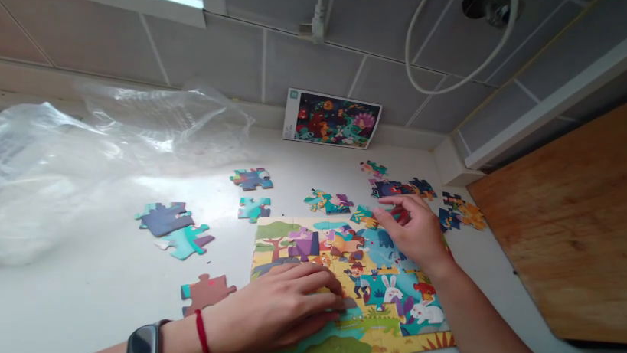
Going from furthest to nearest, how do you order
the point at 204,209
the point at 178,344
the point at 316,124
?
the point at 316,124 > the point at 204,209 > the point at 178,344

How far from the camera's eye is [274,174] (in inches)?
16.96

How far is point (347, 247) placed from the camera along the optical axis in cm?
34.1

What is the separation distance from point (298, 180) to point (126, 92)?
0.946 feet

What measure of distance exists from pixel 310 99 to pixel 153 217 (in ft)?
1.141

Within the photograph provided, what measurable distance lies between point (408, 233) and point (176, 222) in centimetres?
30.7

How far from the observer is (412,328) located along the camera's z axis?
269 mm

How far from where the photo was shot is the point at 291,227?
0.358 metres

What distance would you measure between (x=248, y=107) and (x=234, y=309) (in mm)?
428

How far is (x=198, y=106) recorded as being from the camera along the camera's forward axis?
0.384m

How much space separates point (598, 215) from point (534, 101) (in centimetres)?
24.4

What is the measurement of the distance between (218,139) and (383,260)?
1.288 feet

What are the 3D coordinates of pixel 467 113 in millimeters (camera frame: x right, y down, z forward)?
(330, -178, 481)

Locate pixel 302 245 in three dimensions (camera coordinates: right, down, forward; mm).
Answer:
(-14, 130, 336)

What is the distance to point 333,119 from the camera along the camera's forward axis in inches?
18.60

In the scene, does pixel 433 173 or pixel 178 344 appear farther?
pixel 433 173

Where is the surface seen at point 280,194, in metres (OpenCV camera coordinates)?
(-0.052, 0.040, 0.404)

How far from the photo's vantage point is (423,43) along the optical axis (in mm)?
362

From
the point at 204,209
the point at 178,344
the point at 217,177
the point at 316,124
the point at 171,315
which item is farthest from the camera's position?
the point at 316,124

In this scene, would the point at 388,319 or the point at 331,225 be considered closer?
the point at 388,319

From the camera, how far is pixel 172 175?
0.401 m

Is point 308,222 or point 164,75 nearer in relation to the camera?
point 308,222

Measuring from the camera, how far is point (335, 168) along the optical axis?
0.466m
